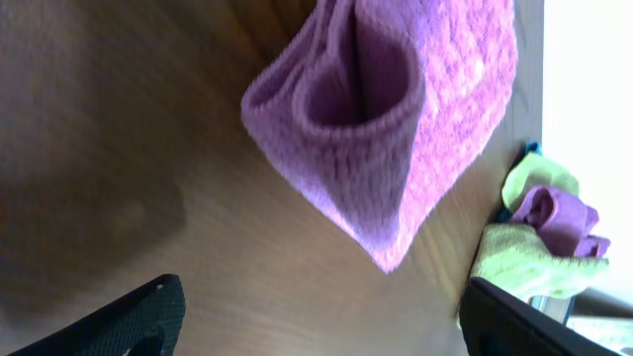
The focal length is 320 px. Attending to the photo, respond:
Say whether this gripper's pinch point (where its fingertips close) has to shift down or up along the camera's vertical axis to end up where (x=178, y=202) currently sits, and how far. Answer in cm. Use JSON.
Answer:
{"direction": "up", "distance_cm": 2.5}

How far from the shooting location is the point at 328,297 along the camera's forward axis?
20.2 cm

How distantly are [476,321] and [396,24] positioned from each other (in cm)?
9.0

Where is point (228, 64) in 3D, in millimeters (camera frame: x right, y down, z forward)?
(-32, -41, 114)

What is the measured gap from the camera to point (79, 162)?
90 mm

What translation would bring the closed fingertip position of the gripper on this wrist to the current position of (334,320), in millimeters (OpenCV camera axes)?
(11, 62, 120)

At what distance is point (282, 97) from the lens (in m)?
0.11

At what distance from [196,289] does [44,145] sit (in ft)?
0.24

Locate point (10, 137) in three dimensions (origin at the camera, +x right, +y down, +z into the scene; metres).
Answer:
(-0.076, -0.010, 0.078)

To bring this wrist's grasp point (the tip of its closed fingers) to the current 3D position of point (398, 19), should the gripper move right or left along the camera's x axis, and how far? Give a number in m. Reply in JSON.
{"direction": "right", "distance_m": 0.026}

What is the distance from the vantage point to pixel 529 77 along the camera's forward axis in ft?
1.36

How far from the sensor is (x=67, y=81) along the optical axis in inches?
3.28

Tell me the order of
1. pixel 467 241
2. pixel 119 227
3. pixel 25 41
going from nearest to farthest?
pixel 25 41 → pixel 119 227 → pixel 467 241

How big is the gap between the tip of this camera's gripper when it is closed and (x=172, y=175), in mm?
62

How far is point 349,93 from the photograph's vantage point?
0.10 m

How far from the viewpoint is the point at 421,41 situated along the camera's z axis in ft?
0.38

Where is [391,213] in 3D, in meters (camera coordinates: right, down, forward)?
(0.025, 0.012, 0.113)

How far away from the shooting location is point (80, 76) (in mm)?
85

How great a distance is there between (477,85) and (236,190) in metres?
0.11

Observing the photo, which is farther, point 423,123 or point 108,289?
point 423,123

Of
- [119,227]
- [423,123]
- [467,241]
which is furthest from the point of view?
[467,241]

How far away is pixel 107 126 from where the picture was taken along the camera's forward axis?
0.303 feet

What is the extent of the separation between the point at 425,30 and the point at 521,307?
0.302 ft

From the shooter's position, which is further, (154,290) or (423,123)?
(423,123)

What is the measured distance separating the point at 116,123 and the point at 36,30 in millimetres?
27

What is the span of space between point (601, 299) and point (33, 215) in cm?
168.5

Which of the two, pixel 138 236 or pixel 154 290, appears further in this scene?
pixel 138 236
